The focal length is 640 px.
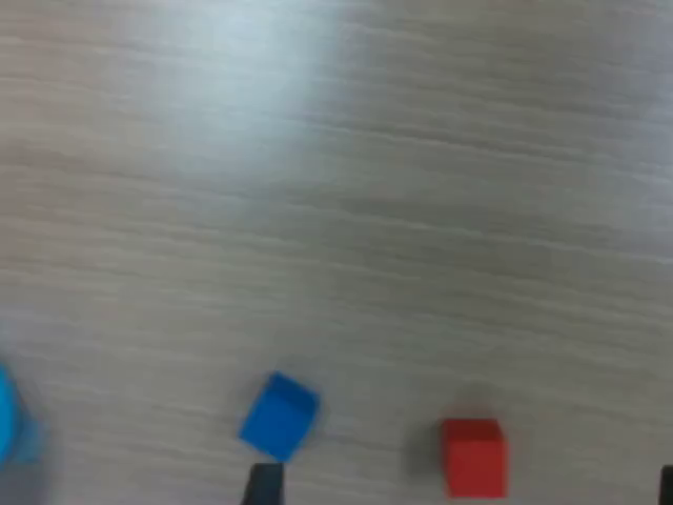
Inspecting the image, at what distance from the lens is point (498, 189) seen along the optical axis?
28.8cm

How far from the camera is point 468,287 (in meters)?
0.293

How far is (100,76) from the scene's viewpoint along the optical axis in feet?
0.960

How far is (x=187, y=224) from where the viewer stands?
29.8cm

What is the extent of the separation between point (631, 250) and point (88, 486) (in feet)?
0.909

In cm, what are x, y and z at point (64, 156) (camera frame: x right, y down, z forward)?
(-12.4, -4.5, 29.8)

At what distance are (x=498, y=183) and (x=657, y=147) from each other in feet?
0.225

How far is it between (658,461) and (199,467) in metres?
0.214

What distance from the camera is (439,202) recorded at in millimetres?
290

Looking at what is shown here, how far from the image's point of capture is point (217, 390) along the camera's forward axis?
306 mm

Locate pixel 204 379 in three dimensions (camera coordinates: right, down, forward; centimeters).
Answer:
(-6.2, 5.9, 30.6)

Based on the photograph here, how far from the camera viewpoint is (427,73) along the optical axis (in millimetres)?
284

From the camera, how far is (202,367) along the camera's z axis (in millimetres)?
305

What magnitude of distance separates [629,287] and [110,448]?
0.253 meters

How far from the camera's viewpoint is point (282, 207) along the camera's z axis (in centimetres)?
29.4

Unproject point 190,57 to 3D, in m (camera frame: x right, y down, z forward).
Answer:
(-0.065, -0.088, 0.289)

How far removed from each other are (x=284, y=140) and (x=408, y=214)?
65mm

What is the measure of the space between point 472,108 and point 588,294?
98 mm
